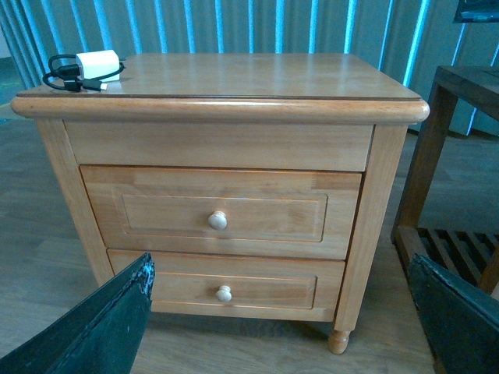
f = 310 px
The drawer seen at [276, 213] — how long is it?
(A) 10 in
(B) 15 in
(B)
